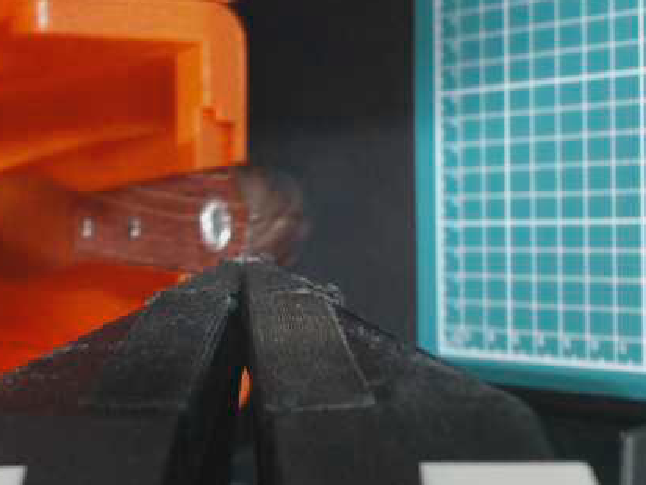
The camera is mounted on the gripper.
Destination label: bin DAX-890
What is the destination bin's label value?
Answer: DAX-890
What's the camera depth reading for the rack bin seen at x=91, y=38?
Answer: 238 mm
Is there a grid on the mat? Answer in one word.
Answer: Yes
Need depth of the point at x=485, y=133 from the camera.
Answer: 377 mm
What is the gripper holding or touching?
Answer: A brown wooden-looking handle, apparently
Estimate, in the real 3D scene, the distance from the rack bin seen at x=91, y=38 to the point at x=277, y=135.
Answer: 213 mm
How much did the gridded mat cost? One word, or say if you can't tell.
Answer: Unknown
